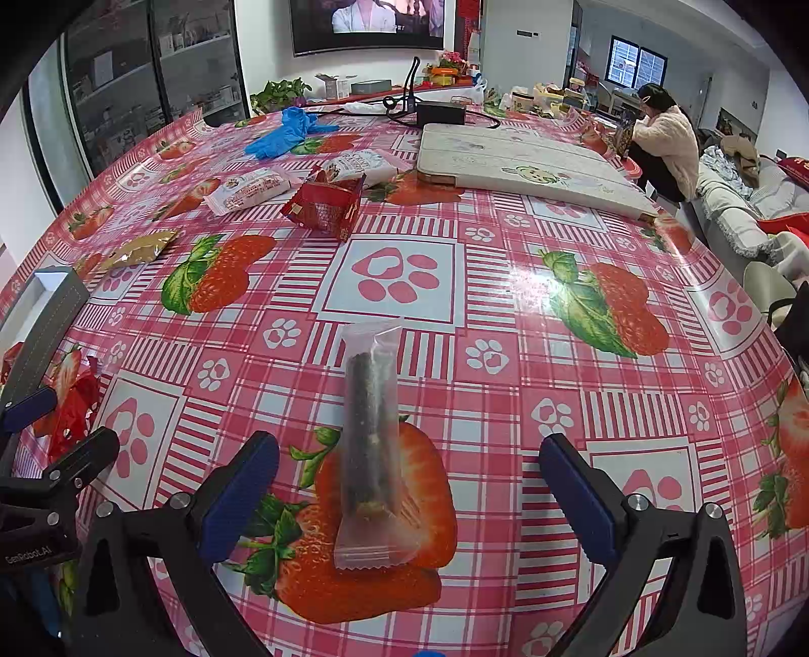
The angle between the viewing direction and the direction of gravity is 38 degrees.
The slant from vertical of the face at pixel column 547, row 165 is 89 degrees.
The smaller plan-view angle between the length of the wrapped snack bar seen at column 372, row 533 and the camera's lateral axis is 88 degrees.
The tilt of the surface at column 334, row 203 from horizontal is 54 degrees.
